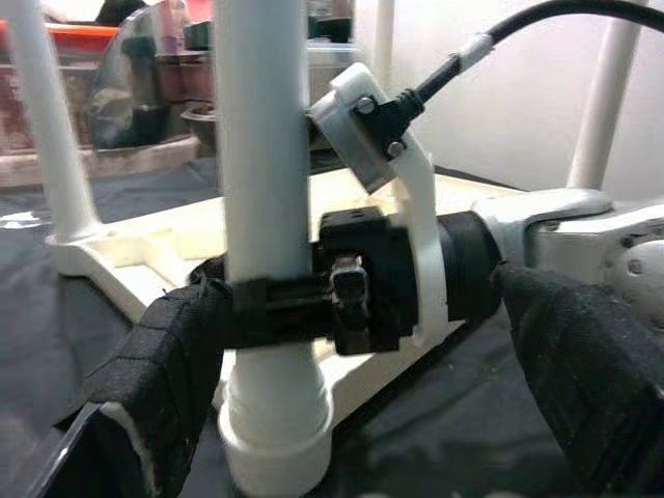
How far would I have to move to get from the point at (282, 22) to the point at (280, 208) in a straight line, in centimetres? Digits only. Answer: 6.7
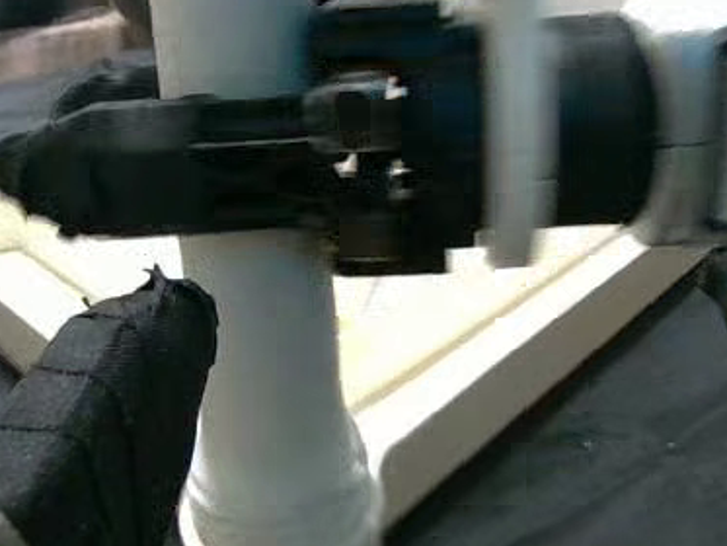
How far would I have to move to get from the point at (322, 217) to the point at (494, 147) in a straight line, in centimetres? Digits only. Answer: 3.8
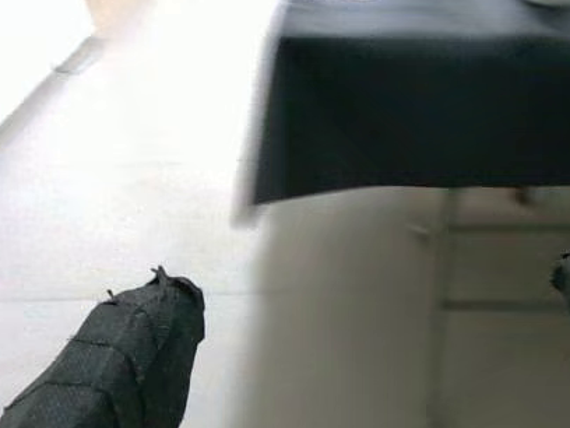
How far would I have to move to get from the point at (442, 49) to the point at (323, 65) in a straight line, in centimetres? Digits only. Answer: 8.2
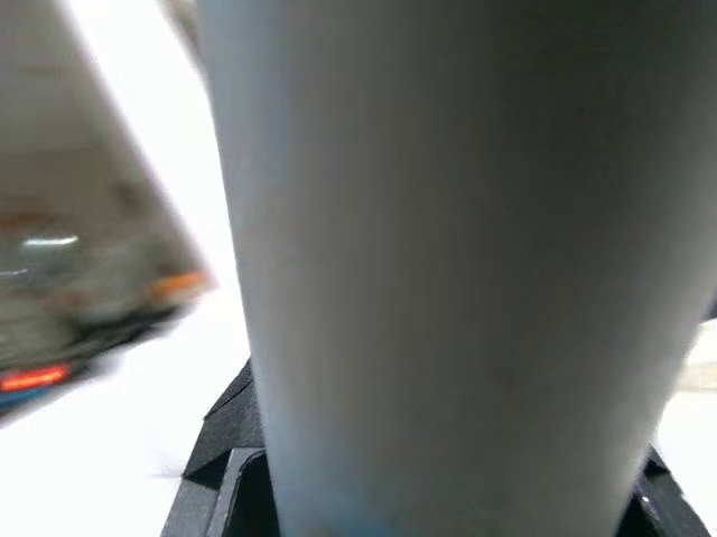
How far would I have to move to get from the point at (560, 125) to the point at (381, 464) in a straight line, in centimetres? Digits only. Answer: 4.8
